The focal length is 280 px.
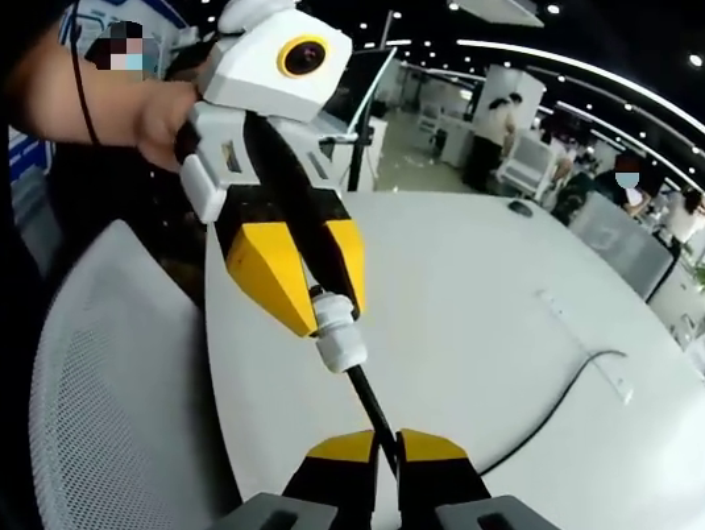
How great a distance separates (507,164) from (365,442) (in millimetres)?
2850

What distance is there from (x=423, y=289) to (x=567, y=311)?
33.8 cm

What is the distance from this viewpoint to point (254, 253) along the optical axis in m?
0.10

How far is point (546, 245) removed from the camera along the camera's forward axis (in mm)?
689

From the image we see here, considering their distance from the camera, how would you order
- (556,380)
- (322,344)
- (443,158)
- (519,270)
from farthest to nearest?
(443,158) → (519,270) → (556,380) → (322,344)

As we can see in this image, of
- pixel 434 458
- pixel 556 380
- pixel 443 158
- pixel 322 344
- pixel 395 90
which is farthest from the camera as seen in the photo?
pixel 395 90

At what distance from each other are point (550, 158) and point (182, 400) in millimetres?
2800

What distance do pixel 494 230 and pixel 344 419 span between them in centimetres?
63.8

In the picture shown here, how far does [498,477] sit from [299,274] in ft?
0.99

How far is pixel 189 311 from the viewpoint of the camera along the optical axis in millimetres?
350

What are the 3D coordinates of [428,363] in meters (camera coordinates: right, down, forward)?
(0.096, 0.124, 0.329)

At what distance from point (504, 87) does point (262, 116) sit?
19.125 feet

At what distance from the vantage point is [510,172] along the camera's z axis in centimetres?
227.1

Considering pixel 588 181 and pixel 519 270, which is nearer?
pixel 519 270

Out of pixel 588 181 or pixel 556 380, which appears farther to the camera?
pixel 588 181

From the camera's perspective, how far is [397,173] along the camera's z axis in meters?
3.20

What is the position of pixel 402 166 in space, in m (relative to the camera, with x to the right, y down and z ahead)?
(0.628, -1.296, 3.458)

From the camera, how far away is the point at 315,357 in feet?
1.04

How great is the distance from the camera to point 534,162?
2.06 m

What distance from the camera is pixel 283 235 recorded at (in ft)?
0.36

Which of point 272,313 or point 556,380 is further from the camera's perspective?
point 556,380

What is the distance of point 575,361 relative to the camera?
34.7 cm

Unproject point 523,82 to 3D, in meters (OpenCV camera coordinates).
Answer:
(3.064, -3.606, 3.695)
